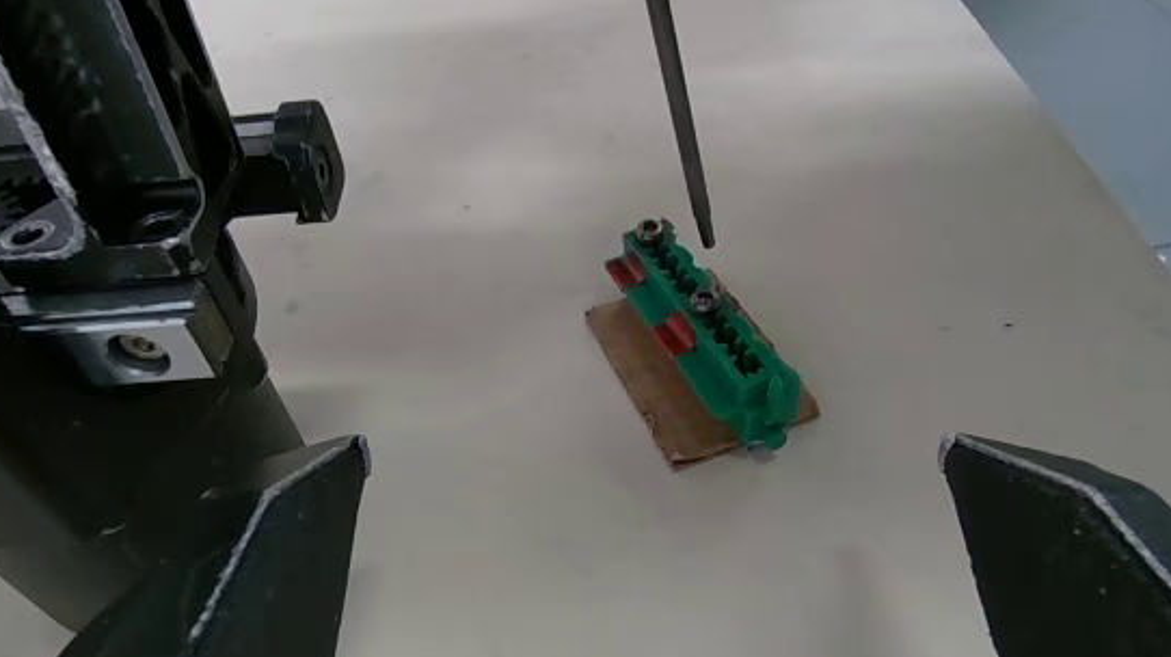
Question: Find the depth of the small green terminal block seen at (733, 368).
(1) 14 cm
(2) 25 cm
(3) 8 cm
Answer: 1

